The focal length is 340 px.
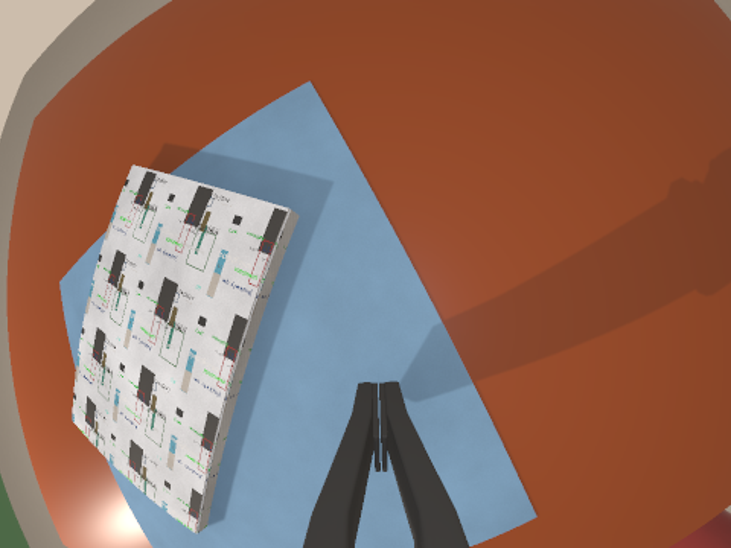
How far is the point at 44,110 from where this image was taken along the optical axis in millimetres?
301

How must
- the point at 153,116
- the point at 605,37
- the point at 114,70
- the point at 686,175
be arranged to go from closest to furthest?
the point at 686,175
the point at 605,37
the point at 153,116
the point at 114,70

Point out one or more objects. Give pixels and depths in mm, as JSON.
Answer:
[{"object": "book", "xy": [174, 332], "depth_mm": 173}]

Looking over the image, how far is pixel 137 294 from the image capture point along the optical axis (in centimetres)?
18.3

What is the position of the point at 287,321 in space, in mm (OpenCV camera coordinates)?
(-41, 25, 173)

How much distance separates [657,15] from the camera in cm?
15.0

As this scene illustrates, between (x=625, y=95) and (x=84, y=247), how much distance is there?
430mm

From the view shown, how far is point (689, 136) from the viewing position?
0.14m

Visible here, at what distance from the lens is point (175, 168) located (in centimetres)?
20.7

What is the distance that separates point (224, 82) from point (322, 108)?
93mm

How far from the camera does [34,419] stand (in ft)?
0.73

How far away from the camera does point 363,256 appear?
0.17 meters

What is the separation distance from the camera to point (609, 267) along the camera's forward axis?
0.472ft

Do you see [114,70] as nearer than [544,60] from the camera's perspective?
No

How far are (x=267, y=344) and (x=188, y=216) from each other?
0.09 metres

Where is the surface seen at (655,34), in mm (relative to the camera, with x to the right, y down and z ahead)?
(233, -198, 149)

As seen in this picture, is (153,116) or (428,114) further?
(153,116)

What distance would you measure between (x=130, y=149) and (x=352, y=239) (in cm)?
21.8
